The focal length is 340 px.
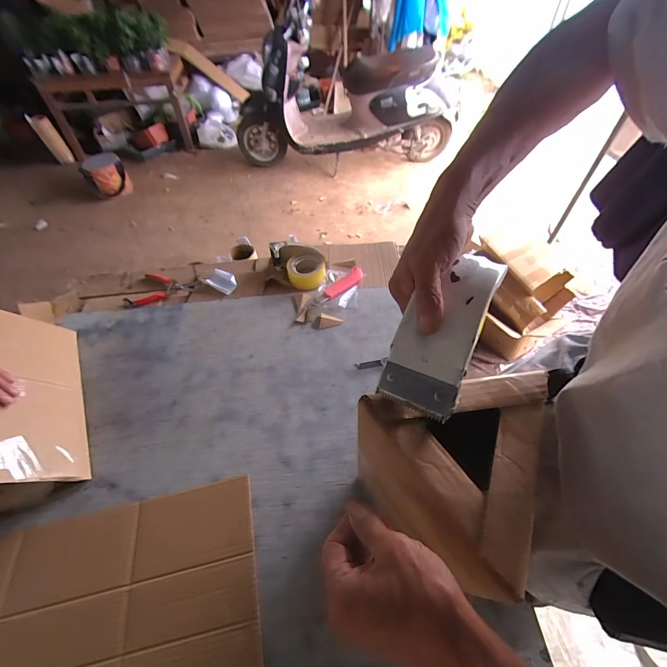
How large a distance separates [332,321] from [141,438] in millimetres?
466

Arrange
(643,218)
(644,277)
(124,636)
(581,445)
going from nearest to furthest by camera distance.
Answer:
(644,277) → (581,445) → (124,636) → (643,218)

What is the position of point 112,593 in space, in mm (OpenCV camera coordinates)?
(-337, 397, 515)

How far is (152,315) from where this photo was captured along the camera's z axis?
2.804ft

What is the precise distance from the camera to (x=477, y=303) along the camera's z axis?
289 millimetres

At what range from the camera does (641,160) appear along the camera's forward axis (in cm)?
95.9

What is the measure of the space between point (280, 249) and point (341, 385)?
412 mm

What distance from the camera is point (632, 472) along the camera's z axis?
0.812ft

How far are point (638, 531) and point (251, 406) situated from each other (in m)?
0.60

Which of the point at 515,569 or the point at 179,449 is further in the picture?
the point at 179,449

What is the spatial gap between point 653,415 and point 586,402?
0.229 ft

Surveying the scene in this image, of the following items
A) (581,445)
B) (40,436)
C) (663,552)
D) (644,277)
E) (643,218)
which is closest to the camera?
(663,552)

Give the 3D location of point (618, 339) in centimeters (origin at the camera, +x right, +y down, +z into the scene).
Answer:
(24.2, 0.5, 28.7)

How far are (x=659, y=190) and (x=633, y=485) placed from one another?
3.581 ft

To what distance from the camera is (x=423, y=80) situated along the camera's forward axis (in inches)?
90.01

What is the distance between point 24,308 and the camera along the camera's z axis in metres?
1.97

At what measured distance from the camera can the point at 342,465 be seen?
62.1 centimetres

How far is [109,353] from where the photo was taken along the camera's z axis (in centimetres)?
79.8

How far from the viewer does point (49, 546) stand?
562 millimetres

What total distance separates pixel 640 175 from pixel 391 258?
0.73 metres

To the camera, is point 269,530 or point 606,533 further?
point 269,530

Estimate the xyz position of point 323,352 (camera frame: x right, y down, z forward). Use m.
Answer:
(-0.022, 0.044, 0.764)

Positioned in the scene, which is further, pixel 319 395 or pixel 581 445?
pixel 319 395
